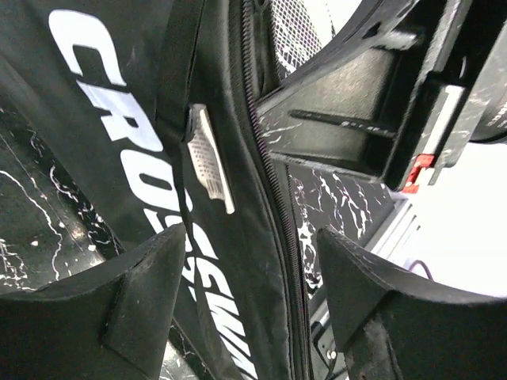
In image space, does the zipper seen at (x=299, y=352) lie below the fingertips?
yes

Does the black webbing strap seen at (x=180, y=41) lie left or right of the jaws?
left

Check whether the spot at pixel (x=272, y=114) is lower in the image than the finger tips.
no

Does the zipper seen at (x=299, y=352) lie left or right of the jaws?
right

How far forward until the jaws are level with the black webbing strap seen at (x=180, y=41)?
3.6 cm

